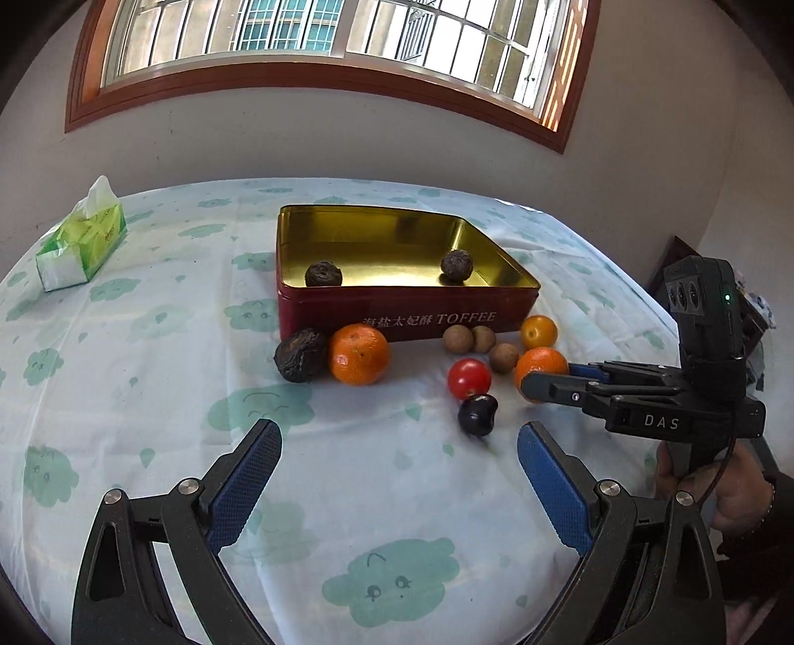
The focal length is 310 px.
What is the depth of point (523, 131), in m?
0.730
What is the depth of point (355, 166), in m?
0.690
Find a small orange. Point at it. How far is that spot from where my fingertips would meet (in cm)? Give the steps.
Where the fingertips would meet: at (398, 415), depth ≈ 13.1 cm
Small orange: at (360, 354), depth ≈ 18.4 cm
Ahead = object depth - fingertip depth = 18.4 - 13.1 = 5.3 cm
Right of the fingertips ≈ -2.3 cm
Down from the fingertips ≈ -2.3 cm
Distance = √(ahead² + right² + down²) = √(5.3² + (-2.3)² + (-2.3)²) = 6.2 cm
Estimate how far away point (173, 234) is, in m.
0.314
